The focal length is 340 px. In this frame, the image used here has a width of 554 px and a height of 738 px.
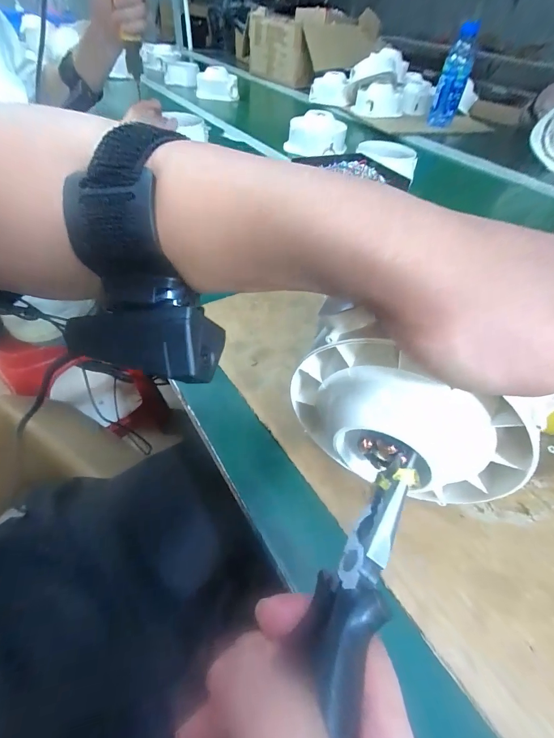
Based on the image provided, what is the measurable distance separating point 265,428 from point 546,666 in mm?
202

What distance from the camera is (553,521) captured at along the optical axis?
0.226 metres

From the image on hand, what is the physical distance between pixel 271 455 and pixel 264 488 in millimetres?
25

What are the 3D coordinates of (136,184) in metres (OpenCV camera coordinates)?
(-0.051, -0.068, 0.125)

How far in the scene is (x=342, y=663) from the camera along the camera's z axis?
110mm

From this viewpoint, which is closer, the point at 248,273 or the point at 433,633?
the point at 248,273

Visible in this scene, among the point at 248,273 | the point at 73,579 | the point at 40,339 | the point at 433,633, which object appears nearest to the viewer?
the point at 248,273

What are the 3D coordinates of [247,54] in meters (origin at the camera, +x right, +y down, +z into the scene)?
(-0.121, -1.305, 1.411)

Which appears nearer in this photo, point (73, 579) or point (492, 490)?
point (492, 490)

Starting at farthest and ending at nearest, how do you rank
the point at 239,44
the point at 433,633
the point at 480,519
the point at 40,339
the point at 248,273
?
the point at 239,44
the point at 40,339
the point at 480,519
the point at 433,633
the point at 248,273

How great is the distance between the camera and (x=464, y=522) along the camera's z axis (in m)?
0.222

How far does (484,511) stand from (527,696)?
0.091 meters

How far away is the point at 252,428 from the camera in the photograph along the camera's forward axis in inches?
10.49

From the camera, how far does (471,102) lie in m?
1.059

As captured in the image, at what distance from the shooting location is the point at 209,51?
166.3 centimetres

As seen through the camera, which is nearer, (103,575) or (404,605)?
(404,605)

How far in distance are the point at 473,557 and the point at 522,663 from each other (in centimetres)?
4.9

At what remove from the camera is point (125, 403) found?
47.96 inches

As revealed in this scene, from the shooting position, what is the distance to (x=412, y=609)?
0.189 m

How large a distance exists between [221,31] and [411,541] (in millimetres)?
2203

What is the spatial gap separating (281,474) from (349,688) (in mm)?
140

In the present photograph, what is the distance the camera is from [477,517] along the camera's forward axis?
8.89 inches

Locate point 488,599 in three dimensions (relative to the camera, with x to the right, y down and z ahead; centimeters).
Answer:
(12.0, 13.1, 19.3)
